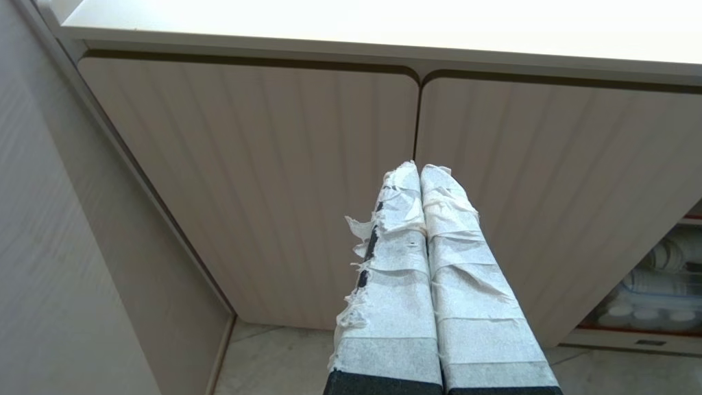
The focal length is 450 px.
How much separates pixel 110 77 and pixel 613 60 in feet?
1.913

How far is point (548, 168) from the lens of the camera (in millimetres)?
593

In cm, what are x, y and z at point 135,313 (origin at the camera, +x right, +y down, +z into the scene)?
(-38.7, 20.9, 82.2)

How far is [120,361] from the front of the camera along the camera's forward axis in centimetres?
78.9

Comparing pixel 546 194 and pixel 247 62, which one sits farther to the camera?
pixel 546 194

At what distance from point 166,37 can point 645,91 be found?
535mm

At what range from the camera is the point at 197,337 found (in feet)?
3.571

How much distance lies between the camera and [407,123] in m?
0.563

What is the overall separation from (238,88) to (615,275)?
0.733 m

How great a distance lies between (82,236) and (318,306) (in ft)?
1.887

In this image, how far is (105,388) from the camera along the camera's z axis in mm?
753

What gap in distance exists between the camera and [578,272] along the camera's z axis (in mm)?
806

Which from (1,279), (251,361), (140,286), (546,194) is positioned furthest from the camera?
(251,361)

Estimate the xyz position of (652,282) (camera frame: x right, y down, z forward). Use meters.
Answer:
(0.712, 0.199, 0.984)

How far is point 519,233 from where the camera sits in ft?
2.394

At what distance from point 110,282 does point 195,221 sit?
0.553 ft

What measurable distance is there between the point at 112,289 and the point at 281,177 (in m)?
0.344

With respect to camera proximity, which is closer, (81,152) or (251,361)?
(81,152)

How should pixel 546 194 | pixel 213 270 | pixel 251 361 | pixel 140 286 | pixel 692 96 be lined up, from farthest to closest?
1. pixel 251 361
2. pixel 213 270
3. pixel 140 286
4. pixel 546 194
5. pixel 692 96

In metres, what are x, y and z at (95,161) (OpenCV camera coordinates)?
(-0.379, -0.053, 0.687)

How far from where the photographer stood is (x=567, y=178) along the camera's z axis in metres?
0.602

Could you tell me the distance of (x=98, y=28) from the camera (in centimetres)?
51.2
